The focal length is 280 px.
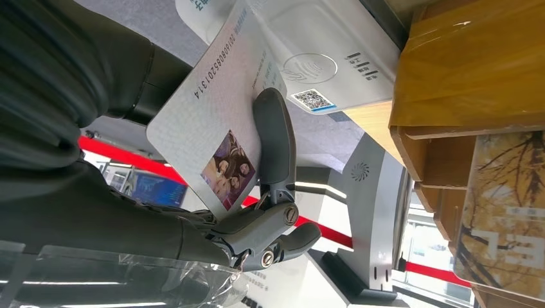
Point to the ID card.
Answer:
(216, 122)

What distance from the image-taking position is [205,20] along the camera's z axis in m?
0.153

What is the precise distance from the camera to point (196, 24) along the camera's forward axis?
0.157 metres

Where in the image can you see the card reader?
(314, 61)
